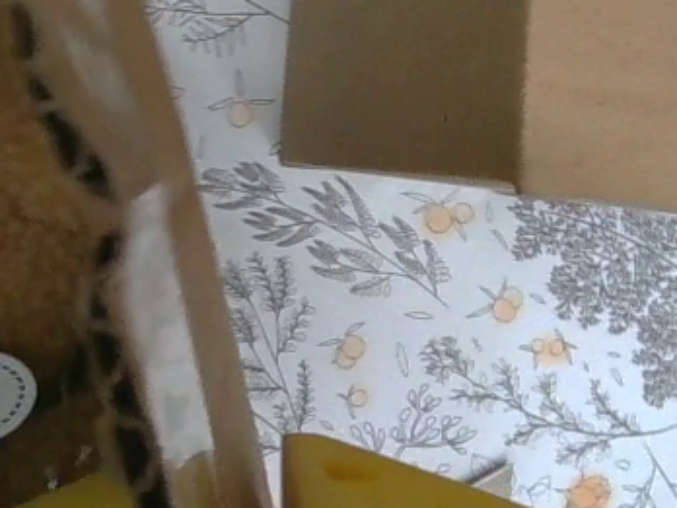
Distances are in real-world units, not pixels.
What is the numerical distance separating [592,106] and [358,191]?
16.7 cm

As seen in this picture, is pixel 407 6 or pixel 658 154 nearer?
pixel 658 154

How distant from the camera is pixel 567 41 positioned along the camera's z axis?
12.8 cm

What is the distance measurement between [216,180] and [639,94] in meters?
0.17

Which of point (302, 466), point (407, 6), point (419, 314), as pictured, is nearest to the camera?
point (302, 466)

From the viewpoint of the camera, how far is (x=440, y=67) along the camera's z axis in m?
0.15

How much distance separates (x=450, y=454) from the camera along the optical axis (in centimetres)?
32.3

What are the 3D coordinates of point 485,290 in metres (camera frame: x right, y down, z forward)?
(0.058, 0.014, 0.319)

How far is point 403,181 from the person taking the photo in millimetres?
300

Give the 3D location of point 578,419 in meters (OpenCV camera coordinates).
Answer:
(0.100, 0.069, 0.342)

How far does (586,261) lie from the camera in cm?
33.4

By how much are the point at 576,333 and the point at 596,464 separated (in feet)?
0.19

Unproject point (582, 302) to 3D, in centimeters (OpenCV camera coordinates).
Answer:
(10.1, 1.9, 33.6)

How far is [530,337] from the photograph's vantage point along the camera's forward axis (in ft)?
1.08

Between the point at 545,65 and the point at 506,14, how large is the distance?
1.2cm

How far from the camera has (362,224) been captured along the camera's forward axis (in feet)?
0.97

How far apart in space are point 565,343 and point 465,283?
0.05 metres

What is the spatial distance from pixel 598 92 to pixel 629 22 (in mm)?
13

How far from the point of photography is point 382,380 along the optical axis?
1.010 ft

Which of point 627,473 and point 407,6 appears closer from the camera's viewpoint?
point 407,6

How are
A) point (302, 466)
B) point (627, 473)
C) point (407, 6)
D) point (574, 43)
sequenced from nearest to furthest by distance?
point (302, 466)
point (574, 43)
point (407, 6)
point (627, 473)

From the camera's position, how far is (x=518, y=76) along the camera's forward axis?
129 mm

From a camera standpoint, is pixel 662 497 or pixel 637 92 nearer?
pixel 637 92
